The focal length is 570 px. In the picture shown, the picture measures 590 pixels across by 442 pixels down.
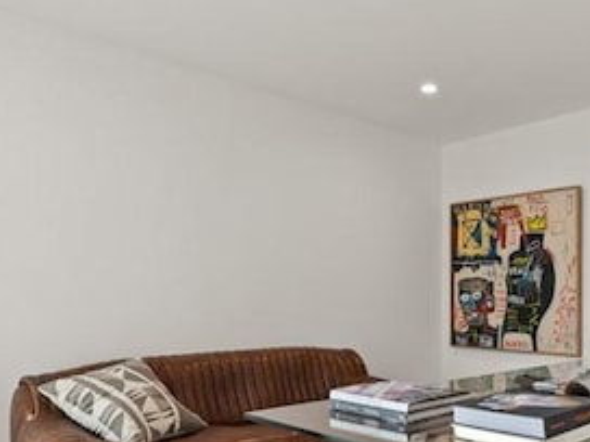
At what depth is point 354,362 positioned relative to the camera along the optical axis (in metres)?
3.89

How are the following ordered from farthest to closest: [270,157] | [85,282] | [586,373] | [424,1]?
[270,157]
[85,282]
[424,1]
[586,373]

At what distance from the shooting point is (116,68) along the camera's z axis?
3607 millimetres

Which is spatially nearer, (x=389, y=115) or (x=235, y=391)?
(x=235, y=391)

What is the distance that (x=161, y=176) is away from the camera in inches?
144

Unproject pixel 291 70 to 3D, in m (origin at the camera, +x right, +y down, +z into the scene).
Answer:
(0.04, -0.88, 3.71)

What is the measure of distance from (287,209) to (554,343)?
2.15 meters

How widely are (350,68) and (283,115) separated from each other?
0.73 m

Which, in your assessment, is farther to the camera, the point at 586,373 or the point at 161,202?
the point at 161,202

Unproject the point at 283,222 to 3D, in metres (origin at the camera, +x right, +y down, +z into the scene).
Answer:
(-0.04, 0.03, 4.06)

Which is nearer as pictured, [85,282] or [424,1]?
[424,1]

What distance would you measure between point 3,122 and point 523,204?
10.5ft

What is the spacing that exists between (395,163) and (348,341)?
1.50 m

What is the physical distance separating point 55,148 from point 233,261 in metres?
1.09

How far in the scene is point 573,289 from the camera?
3.72 m

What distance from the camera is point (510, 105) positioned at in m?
3.92

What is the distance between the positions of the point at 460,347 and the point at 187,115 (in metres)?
2.71

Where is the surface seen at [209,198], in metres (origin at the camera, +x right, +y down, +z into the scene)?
(-0.47, -0.11, 3.80)

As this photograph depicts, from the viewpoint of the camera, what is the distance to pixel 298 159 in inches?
165

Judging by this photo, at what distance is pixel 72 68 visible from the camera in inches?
137

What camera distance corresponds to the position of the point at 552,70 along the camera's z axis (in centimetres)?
329

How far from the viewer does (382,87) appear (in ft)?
12.6

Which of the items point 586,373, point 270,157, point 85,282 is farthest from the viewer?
point 270,157
